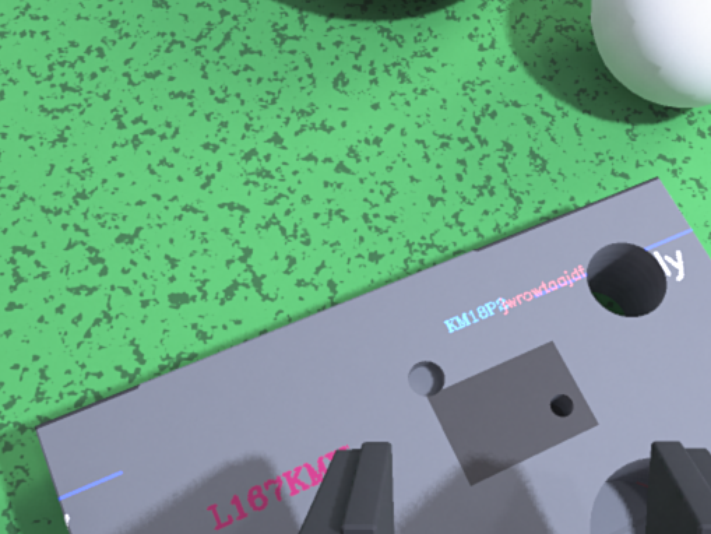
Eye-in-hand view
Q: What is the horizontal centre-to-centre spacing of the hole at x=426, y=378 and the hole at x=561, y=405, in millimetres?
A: About 31 millimetres
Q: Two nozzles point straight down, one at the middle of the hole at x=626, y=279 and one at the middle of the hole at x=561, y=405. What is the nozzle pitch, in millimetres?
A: About 36 millimetres
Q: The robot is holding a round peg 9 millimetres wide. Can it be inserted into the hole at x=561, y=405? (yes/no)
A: No
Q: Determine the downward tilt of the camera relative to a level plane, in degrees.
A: About 65 deg
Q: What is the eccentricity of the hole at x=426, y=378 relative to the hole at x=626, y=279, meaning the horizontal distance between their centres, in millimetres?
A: About 55 millimetres
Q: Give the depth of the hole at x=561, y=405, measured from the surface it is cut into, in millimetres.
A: About 9 millimetres
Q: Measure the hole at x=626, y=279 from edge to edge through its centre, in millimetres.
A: About 20 millimetres
